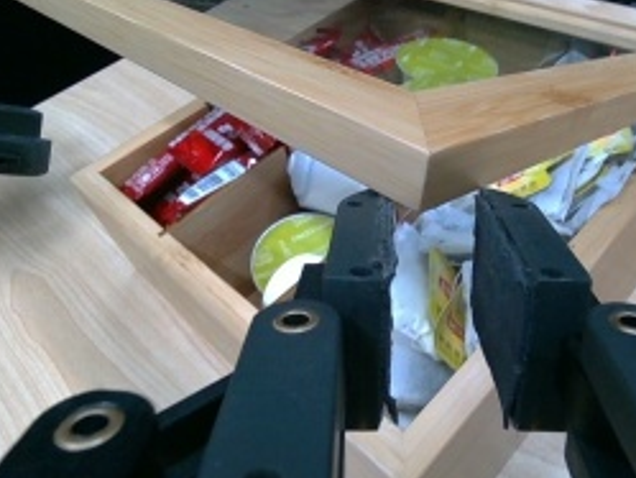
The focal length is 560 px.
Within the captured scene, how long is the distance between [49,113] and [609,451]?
511 mm

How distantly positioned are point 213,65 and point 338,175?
101 millimetres

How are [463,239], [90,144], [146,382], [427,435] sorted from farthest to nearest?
[90,144], [146,382], [463,239], [427,435]

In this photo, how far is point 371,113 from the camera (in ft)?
0.326

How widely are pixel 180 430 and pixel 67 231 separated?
34.8 centimetres

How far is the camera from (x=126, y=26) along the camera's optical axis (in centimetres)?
18.4

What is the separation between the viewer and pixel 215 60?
14.3 cm

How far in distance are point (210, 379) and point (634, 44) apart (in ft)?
0.849

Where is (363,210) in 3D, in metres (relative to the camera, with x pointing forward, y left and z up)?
(0.093, -0.008, 0.005)

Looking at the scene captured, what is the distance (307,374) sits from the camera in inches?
2.43

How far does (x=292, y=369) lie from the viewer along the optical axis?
0.206ft

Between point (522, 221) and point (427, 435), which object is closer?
point (522, 221)

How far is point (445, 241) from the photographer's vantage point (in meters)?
0.204

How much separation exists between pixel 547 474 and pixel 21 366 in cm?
26.6

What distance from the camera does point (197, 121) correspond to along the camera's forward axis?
30.0 cm

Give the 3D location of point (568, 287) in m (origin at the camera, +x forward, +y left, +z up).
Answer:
(0.069, -0.033, -0.006)

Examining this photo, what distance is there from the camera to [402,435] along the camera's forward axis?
0.158 meters

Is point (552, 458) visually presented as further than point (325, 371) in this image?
Yes

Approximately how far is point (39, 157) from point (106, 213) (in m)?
0.129

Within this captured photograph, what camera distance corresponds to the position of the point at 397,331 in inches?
7.15

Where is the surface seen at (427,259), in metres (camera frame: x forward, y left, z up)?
(0.203, -0.041, -0.008)

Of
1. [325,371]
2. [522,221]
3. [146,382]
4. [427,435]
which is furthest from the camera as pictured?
[146,382]

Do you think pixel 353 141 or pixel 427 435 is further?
pixel 427 435
